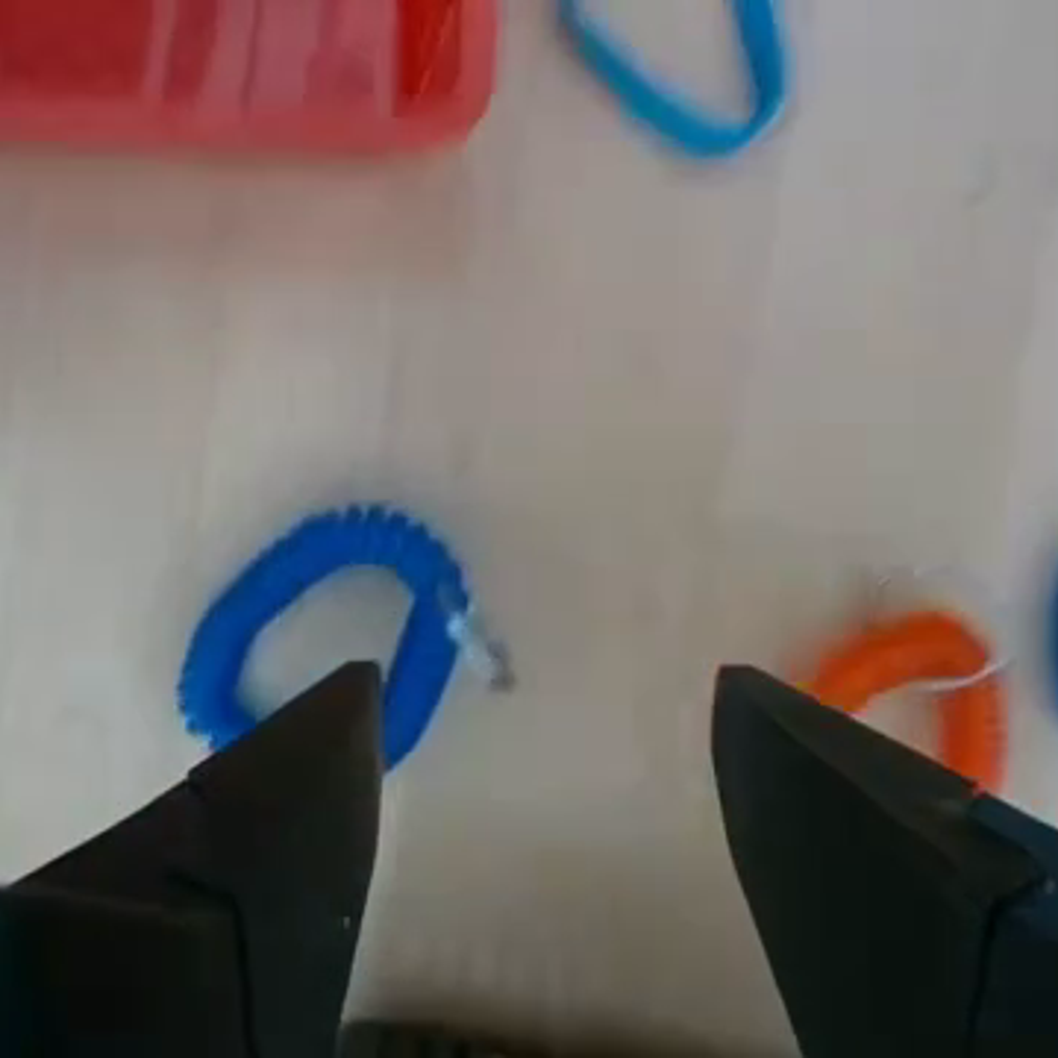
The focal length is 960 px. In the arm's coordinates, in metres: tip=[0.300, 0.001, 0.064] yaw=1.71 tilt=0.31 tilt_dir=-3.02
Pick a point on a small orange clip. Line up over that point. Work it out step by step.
Small orange clip: pixel (918, 648)
Going straight down, the gripper lands at: (505, 623)
Gap right in the picture: about 0.077 m
Gap up in the picture: about -0.005 m
Picture right, in the arm's axes = (cos(yaw), sin(yaw)) = (cos(1.71), sin(1.71)) = (-0.139, 0.990)
Picture up, in the arm's axes = (-sin(yaw), cos(yaw)) = (-0.990, -0.139)
Move = gap right * picture right + gap up * picture up = 0.077 * (-0.139, 0.990) + (-0.005) * (-0.990, -0.139) = (-0.006, 0.077) m
New position = tip + move = (0.300, 0.001) + (-0.006, 0.077) = (0.294, 0.078) m
Length of the move = sqrt((-0.006)^2 + 0.077^2) = 0.077 m
Lined up already (within 0.02 m)? 0.077 >= 0.02, so no
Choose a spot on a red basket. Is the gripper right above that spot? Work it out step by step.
Red basket: pixel (304, 74)
Going straight down, the gripper lands at: (505, 623)
Gap right in the picture: about -0.035 m
Gap up in the picture: about 0.100 m
Picture right, in the arm's axes = (cos(yaw), sin(yaw)) = (cos(1.71), sin(1.71)) = (-0.139, 0.990)
Picture up, in the arm's axes = (-sin(yaw), cos(yaw)) = (-0.990, -0.139)
Move = gap right * picture right + gap up * picture up = -0.035 * (-0.139, 0.990) + 0.100 * (-0.990, -0.139) = (-0.094, -0.049) m
New position = tip + move = (0.300, 0.001) + (-0.094, -0.049) = (0.206, -0.048) m
Length of the move = sqrt((-0.094)^2 + (-0.049)^2) = 0.106 m
Lined up (within 0.02 m)? 0.106 >= 0.02, so no
